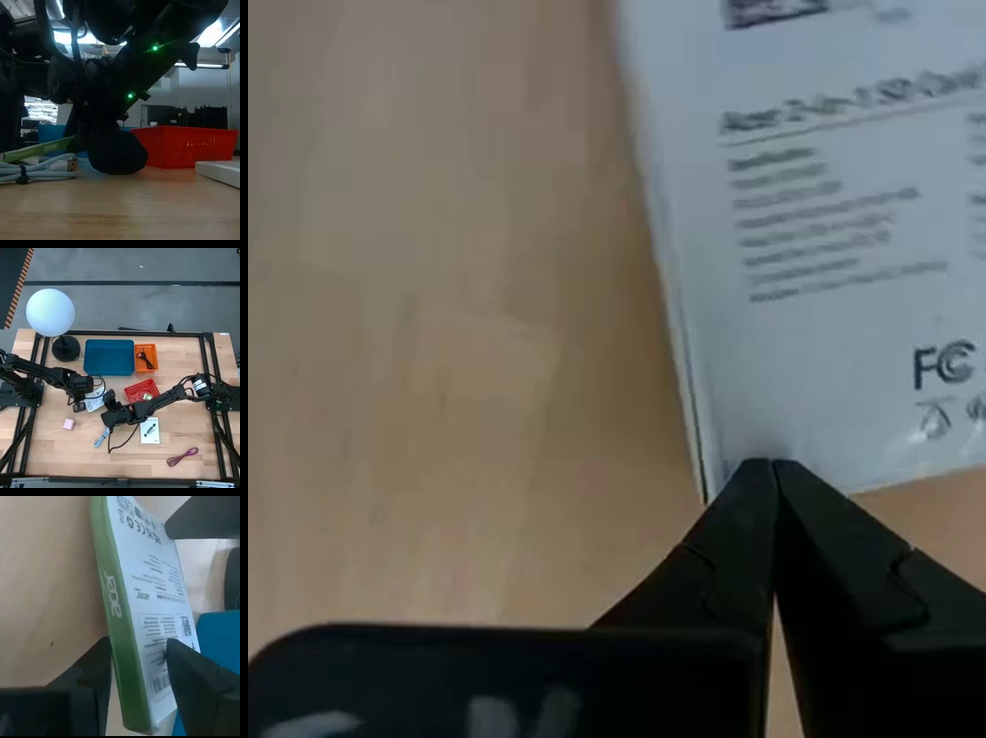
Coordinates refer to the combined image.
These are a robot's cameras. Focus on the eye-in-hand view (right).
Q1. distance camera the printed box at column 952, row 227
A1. 9.5cm

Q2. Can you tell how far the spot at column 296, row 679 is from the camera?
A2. 3.9cm

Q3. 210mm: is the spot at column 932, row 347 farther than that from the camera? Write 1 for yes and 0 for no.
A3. 0

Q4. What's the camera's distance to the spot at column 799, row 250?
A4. 9.8cm

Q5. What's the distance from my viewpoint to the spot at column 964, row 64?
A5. 9.2cm

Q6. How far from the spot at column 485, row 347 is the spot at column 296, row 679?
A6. 7.6cm

